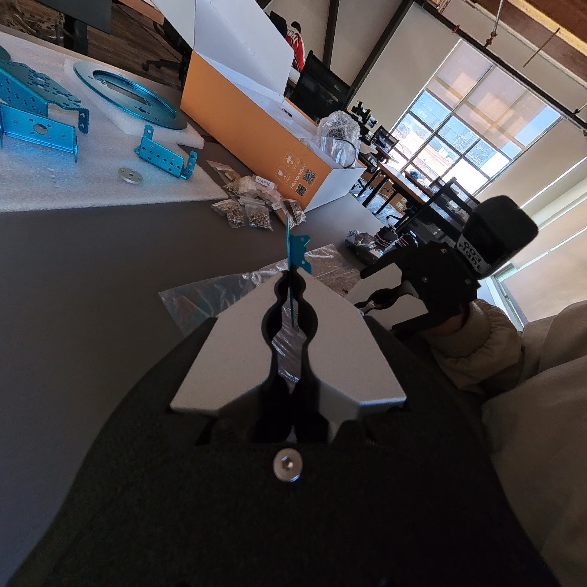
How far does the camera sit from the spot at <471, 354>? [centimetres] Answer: The camera is 32.0 cm from the spot at <471, 354>.
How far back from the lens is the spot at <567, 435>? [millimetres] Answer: Looks like 226 mm.
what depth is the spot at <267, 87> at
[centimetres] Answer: That's 57.8 cm.
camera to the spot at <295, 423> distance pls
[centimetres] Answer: 17.7 cm.
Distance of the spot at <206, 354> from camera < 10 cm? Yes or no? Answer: Yes
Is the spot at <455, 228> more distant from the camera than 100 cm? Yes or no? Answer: Yes
